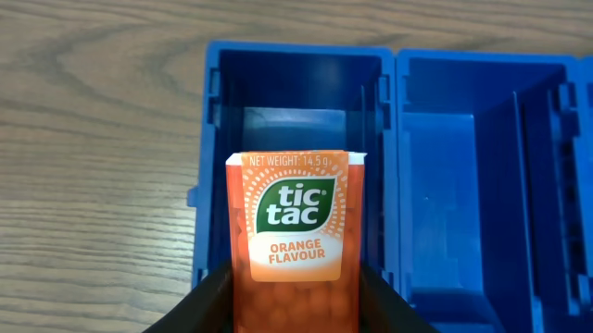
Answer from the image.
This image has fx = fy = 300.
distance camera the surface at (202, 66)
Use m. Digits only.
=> 0.244
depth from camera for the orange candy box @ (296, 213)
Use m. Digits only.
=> 0.073
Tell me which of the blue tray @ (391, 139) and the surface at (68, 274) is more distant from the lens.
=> surface at (68, 274)
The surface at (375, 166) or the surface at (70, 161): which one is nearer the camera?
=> surface at (375, 166)
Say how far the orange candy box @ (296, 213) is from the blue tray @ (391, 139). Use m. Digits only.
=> 0.095
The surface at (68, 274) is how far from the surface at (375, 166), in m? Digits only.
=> 0.230
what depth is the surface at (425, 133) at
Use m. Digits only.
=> 0.233
